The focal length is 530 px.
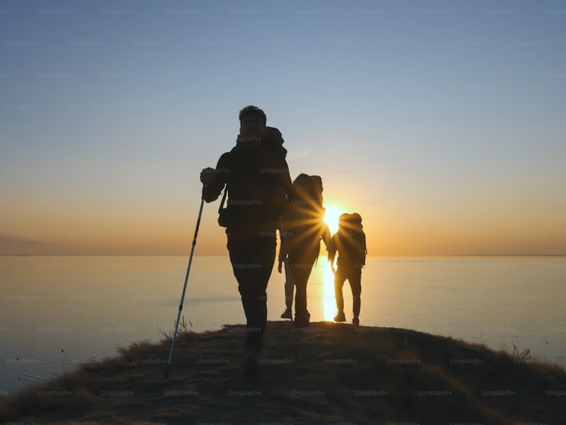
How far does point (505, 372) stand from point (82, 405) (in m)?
9.21

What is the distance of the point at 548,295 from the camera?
66.0 metres

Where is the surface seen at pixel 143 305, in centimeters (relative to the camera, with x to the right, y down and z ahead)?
(-1231, 820, 4672)

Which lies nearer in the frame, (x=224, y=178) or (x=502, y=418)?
(x=224, y=178)

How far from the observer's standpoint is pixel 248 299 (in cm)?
685

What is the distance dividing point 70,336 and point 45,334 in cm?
156

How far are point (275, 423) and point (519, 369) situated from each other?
8.47m

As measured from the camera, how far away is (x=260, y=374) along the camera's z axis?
7.17 m

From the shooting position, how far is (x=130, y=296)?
56619 millimetres

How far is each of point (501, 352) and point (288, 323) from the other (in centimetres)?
527

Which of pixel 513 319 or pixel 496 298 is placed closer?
pixel 513 319

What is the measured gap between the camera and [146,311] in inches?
1634

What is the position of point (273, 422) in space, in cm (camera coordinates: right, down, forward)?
(-10, 217, 550)

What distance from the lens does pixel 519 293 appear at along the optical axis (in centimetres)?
6856

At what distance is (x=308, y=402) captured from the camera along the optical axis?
20.7 ft

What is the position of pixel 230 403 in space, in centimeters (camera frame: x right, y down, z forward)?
(-60, 220, 610)

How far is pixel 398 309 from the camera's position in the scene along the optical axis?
47.9m

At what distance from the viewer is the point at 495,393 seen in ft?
35.4

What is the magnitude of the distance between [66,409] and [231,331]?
542 centimetres

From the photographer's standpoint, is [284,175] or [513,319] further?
[513,319]

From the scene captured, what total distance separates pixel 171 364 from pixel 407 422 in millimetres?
3664

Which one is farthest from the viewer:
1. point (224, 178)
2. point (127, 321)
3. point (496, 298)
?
point (496, 298)

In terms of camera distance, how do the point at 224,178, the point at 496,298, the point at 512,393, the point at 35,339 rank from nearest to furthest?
the point at 224,178 → the point at 512,393 → the point at 35,339 → the point at 496,298
